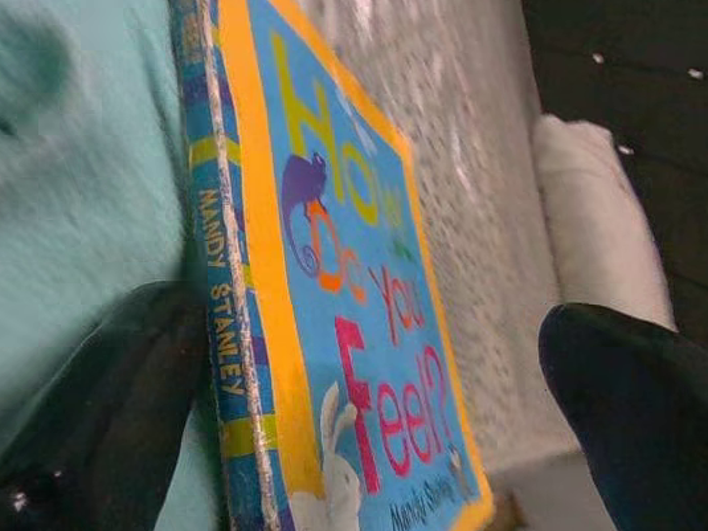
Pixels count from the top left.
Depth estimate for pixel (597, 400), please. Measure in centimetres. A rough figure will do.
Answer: approx. 9 centimetres
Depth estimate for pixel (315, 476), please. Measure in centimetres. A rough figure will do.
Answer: approx. 11 centimetres
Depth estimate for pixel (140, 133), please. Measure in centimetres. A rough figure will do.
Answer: approx. 10 centimetres
